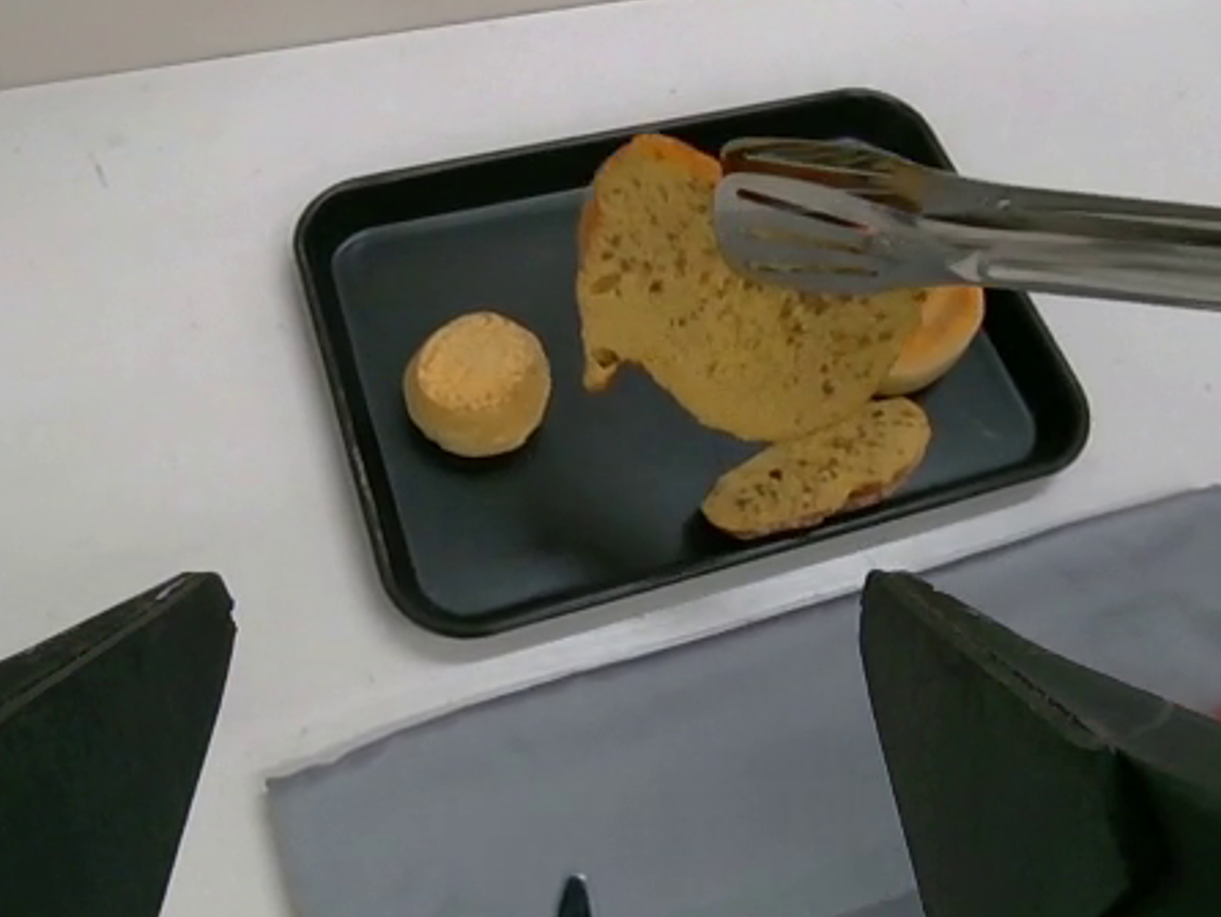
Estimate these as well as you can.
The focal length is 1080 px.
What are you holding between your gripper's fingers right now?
My gripper isn't holding anything; its fingers are open and empty.
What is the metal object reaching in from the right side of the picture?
A pair of metal tongs
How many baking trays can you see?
There is one tray.
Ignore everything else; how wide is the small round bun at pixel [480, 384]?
About 6.4 cm
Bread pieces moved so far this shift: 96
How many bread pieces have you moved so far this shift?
I have moved 96 bread pieces so far this shift.
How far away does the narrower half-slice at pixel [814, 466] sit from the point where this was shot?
About 46.6 cm
